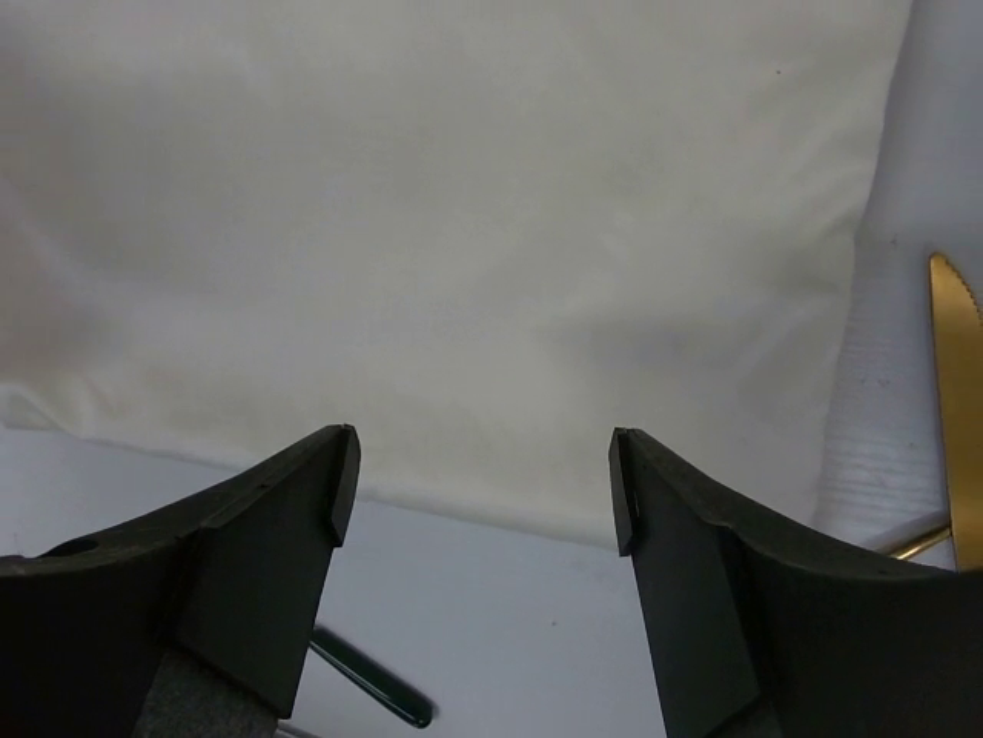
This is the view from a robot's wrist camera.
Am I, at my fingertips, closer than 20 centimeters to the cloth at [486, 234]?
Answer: yes
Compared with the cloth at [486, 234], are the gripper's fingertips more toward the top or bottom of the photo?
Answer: bottom
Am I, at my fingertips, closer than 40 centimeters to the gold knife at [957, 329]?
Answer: yes
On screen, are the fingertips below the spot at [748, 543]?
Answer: no
